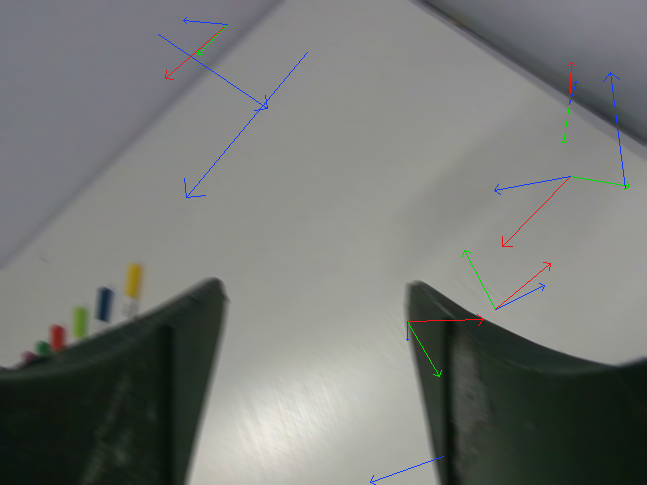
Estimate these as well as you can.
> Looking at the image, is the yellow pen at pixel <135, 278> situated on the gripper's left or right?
Left
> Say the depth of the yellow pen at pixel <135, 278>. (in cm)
47.6 centimeters
